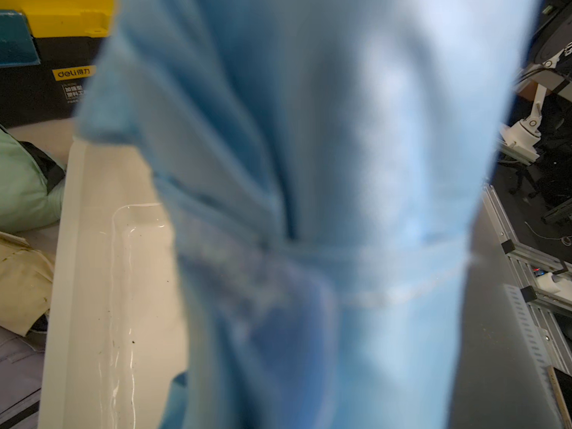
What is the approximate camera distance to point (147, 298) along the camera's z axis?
0.333 m

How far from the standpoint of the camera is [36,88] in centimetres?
37.7

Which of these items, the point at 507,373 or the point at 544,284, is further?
the point at 544,284

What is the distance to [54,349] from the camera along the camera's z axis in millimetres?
178

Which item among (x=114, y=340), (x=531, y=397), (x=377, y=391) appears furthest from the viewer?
(x=531, y=397)

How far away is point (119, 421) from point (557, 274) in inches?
37.14

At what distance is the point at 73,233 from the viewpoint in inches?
8.38

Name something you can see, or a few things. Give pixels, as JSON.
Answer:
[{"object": "umbrella", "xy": [338, 186]}]

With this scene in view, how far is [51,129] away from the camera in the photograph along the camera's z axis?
1.379 ft

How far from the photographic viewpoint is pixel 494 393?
407mm

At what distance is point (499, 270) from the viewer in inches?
22.66

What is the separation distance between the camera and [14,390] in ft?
0.776

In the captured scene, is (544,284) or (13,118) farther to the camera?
(544,284)

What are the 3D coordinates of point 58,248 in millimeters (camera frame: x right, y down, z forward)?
(-170, 24, 206)

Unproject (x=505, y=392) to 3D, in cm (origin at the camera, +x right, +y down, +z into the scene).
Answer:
(37.3, 28.3, 41.3)

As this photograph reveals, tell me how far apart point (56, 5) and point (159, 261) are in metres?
0.319

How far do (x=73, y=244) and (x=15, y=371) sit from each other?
13.5cm

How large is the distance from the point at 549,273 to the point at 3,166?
40.97 inches
